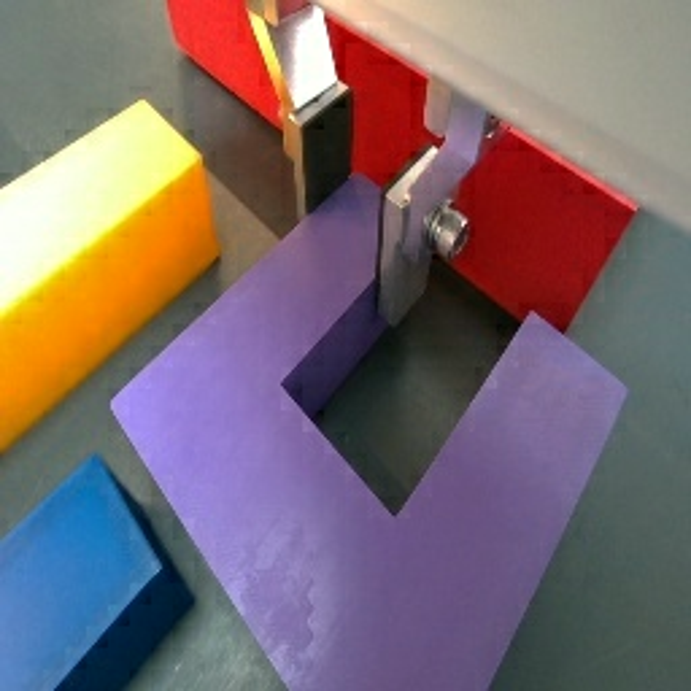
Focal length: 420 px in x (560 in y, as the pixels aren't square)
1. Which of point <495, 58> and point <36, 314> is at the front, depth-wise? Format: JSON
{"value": "point <495, 58>"}
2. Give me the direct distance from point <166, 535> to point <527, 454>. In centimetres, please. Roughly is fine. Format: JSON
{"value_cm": 11}
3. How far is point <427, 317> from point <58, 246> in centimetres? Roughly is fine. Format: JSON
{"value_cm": 13}
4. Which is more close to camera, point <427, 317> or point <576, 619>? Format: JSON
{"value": "point <576, 619>"}
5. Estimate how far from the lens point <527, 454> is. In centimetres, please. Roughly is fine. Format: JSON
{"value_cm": 12}
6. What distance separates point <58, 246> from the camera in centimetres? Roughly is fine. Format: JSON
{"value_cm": 13}
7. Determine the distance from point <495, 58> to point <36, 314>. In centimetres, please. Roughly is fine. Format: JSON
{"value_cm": 13}
